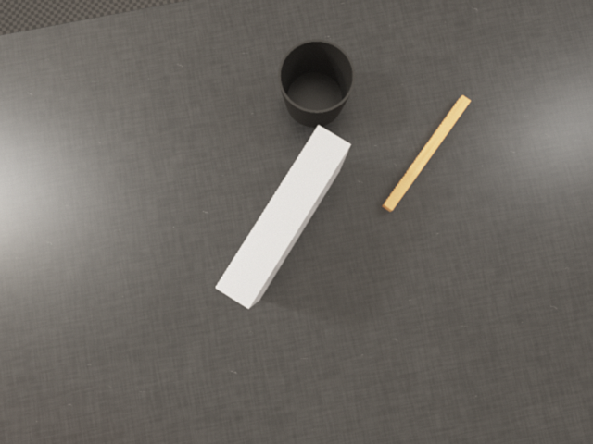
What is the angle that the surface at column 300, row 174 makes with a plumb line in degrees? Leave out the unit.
90
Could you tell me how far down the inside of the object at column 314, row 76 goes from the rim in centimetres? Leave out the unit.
5.0
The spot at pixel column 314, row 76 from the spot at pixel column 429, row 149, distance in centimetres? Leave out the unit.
13.8
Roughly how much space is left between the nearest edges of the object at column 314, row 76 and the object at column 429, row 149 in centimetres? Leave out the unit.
8.8
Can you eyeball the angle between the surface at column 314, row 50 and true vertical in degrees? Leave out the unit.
5
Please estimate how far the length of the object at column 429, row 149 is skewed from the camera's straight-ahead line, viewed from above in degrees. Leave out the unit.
38
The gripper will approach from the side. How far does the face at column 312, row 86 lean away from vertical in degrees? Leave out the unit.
90
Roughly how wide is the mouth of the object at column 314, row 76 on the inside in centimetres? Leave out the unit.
6.5
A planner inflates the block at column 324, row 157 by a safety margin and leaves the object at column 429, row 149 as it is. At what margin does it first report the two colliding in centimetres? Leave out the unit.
5.4
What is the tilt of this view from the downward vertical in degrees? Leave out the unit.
6
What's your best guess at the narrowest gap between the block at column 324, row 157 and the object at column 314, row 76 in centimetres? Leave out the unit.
2.5
